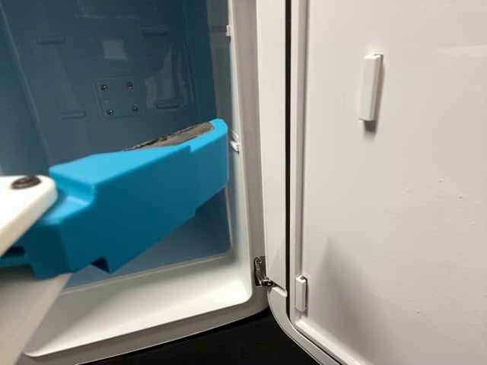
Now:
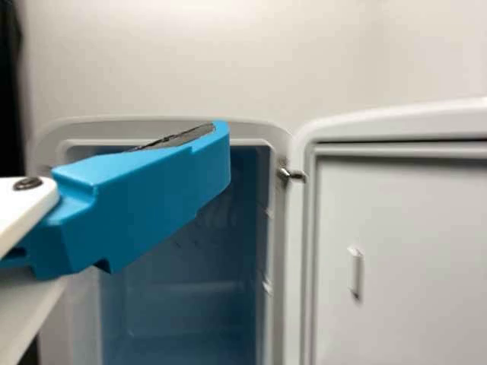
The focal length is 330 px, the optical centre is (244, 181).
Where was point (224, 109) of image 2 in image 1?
out of view
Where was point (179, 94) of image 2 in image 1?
out of view
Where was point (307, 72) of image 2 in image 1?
out of view
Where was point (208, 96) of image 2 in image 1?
out of view
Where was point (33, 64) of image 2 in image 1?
out of view
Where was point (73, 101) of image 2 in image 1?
out of view
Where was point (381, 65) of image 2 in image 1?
out of view
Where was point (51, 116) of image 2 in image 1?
out of view
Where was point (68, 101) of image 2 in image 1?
out of view
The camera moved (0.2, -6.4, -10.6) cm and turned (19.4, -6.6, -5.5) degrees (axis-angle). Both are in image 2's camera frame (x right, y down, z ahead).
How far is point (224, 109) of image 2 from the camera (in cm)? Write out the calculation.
Same point in image 1: out of view, so can't triangulate
Depth ≈ 56.2 cm
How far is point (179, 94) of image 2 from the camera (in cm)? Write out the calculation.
Same point in image 1: out of view, so can't triangulate
Depth ≈ 54.6 cm
